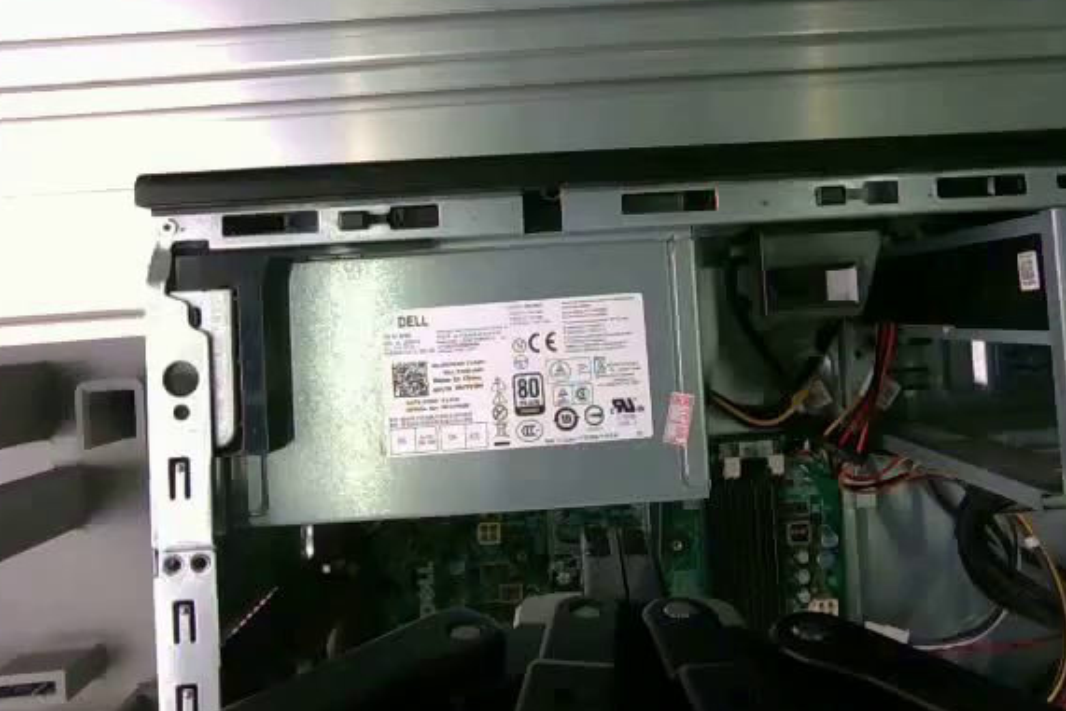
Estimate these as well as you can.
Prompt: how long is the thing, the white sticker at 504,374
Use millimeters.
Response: Approximately 77mm.

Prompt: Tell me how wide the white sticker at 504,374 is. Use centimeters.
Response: Approximately 4.2cm.

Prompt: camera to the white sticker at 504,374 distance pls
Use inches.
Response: Approximately 8.5in.

